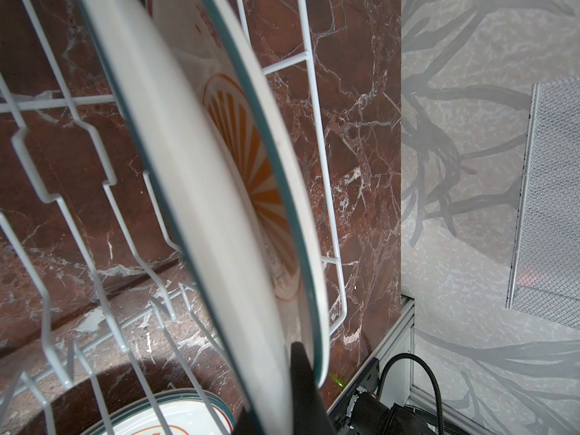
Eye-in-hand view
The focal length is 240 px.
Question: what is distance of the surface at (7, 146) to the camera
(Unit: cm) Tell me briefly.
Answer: The estimated depth of the surface at (7, 146) from the camera is 14.6 cm.

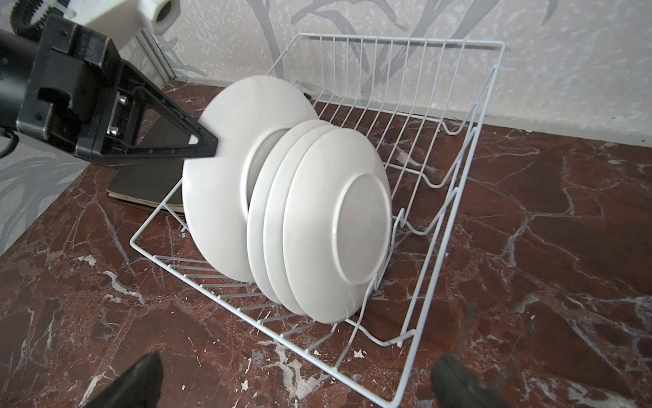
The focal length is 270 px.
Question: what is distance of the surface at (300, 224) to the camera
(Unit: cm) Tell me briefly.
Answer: The estimated depth of the surface at (300, 224) from the camera is 24.4 cm.

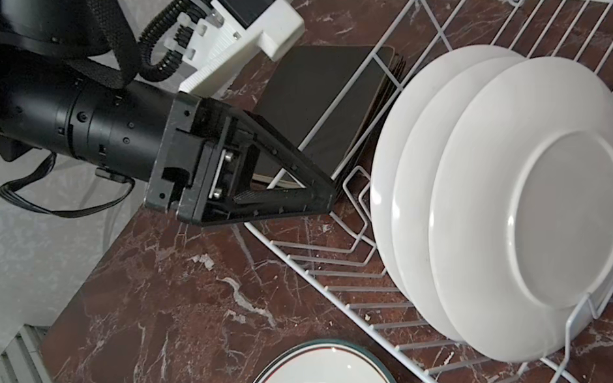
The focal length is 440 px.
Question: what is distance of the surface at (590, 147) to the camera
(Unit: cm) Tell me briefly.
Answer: The estimated depth of the surface at (590, 147) from the camera is 24.3 cm.

